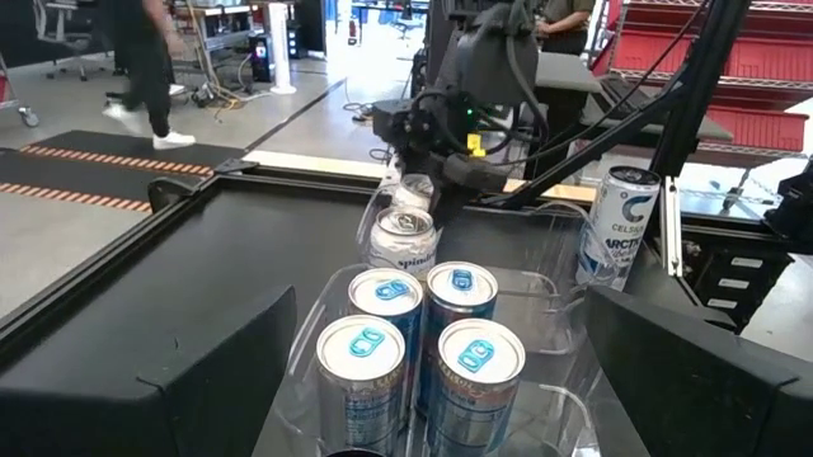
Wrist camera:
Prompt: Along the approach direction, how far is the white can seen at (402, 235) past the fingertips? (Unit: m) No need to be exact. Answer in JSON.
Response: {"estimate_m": 0.27}

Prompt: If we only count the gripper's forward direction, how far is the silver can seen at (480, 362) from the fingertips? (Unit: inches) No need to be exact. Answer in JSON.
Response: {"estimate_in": 4}

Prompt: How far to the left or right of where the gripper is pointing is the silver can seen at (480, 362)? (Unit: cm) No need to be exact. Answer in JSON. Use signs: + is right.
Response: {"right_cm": 3}

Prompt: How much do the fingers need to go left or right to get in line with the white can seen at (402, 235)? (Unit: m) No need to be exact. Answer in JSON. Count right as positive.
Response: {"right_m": -0.02}

